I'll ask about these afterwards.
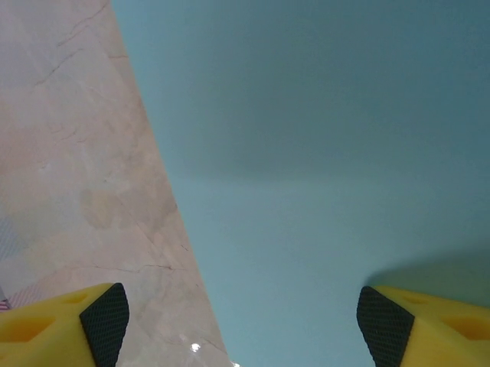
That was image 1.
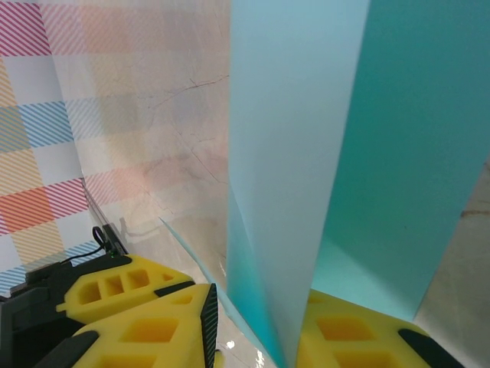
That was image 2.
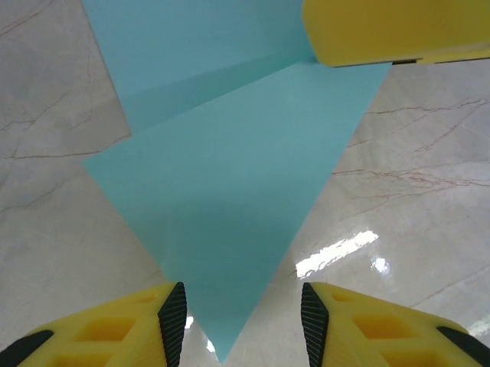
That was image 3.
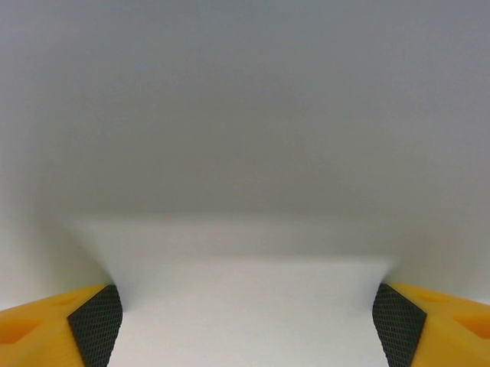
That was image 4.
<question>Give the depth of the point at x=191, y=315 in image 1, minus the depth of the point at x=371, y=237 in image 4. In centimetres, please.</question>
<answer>8.4 centimetres</answer>
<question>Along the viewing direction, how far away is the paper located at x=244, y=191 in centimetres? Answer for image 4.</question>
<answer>7.1 centimetres</answer>
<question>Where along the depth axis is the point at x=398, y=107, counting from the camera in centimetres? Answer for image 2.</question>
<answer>7.4 centimetres</answer>
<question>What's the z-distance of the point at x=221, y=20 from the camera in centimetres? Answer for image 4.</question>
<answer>5.4 centimetres</answer>
